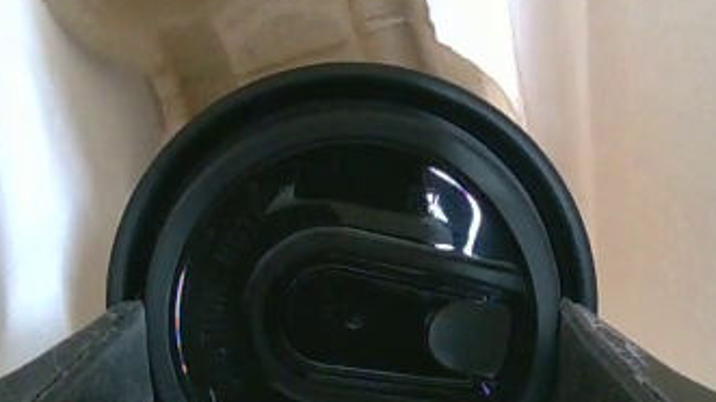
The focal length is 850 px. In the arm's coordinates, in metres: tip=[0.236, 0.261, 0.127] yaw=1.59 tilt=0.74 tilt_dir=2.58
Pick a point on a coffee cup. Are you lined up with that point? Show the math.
Coffee cup: at (353, 288)
Going straight down, the gripper lands at: (357, 325)
Offset right in the picture: about -0.002 m
Offset up in the picture: about 0.008 m
Picture right, in the arm's axes = (cos(yaw), sin(yaw)) = (cos(1.59), sin(1.59)) = (-0.019, 1.000)
Picture up, in the arm's axes = (-sin(yaw), cos(yaw)) = (-1.000, -0.019)
Move = offset right * picture right + offset up * picture up = -0.002 * (-0.019, 1.000) + 0.008 * (-1.000, -0.019) = (-0.008, -0.002) m
Goal = tip + move = (0.236, 0.261) + (-0.008, -0.002) = (0.228, 0.259) m
Length of the move = sqrt((-0.008)^2 + (-0.002)^2) = 0.008 m
Lined up (within 0.02 m)? 0.008 < 0.02, so yes
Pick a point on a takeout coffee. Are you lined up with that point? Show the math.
Takeout coffee: at (349, 338)
Going straight down, the gripper lands at: (357, 325)
Offset right in the picture: about -0.003 m
Offset up in the picture: about 0.000 m
Picture right, in the arm's axes = (cos(yaw), sin(yaw)) = (cos(1.59), sin(1.59)) = (-0.019, 1.000)
Picture up, in the arm's axes = (-sin(yaw), cos(yaw)) = (-1.000, -0.019)
Move = offset right * picture right + offset up * picture up = -0.003 * (-0.019, 1.000) + 0.000 * (-1.000, -0.019) = (0.000, -0.003) m
Goal = tip + move = (0.236, 0.261) + (0.000, -0.003) = (0.236, 0.258) m
Length of the move = sqrt(0.000^2 + (-0.003)^2) = 0.003 m
Lined up (within 0.02 m)? 0.003 < 0.02, so yes
